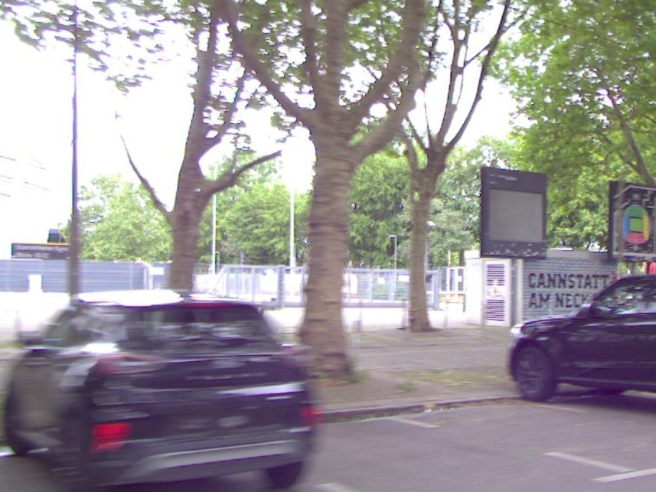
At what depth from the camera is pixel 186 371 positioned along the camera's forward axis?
4896 mm

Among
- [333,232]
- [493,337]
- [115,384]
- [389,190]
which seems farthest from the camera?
[389,190]

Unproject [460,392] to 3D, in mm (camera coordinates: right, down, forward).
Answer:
(1953, 2063, 10965)

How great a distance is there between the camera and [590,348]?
10.3 m

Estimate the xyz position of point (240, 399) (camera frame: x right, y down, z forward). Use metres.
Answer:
(-0.59, 1.00, 5.09)

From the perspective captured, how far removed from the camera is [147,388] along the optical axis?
470 centimetres

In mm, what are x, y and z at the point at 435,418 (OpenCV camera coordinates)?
(1300, 1979, 8936)

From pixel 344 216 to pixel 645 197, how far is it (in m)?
19.9

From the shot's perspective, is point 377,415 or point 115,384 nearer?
point 115,384

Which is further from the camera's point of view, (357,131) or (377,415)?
(357,131)

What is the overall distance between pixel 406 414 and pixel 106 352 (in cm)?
515

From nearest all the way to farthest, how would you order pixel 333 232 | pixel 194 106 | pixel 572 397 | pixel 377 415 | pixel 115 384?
pixel 115 384 < pixel 377 415 < pixel 572 397 < pixel 333 232 < pixel 194 106

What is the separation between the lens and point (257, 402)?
17.1 feet

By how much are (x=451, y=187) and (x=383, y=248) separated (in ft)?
25.3

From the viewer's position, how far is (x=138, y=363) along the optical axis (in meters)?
4.89

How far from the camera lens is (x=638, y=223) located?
2785 centimetres

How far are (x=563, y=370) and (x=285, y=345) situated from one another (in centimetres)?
647

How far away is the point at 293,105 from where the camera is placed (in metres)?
11.7

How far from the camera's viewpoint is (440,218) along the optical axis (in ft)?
190

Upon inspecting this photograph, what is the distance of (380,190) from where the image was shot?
65.3m

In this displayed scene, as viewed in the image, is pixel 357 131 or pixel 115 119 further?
pixel 115 119

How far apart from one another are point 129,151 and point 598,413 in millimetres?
14322

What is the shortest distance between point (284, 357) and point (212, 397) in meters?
0.63
